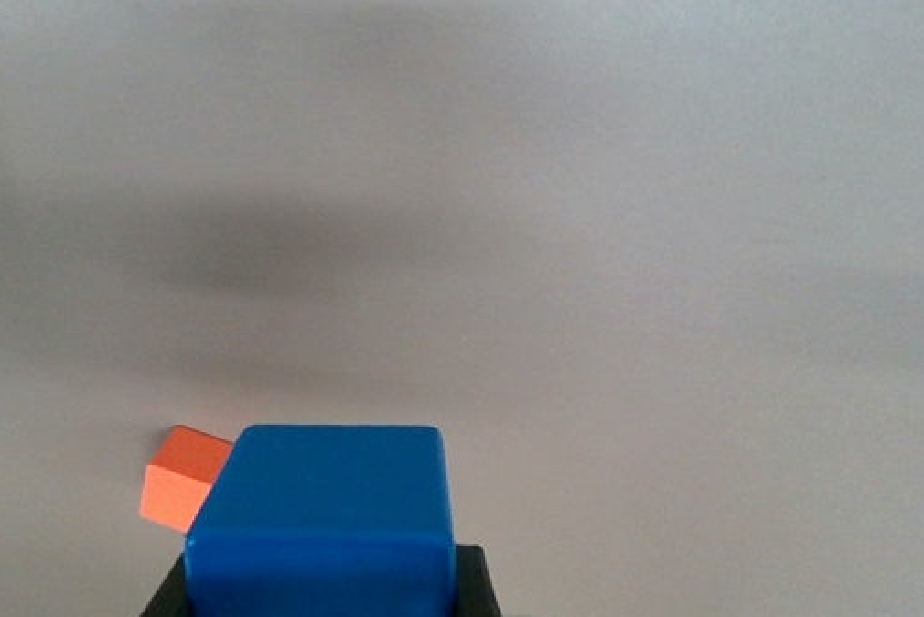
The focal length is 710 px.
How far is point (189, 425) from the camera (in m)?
0.518
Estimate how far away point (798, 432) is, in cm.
43.2
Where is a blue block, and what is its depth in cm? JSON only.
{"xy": [321, 555], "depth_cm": 12.8}
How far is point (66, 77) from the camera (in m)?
0.418
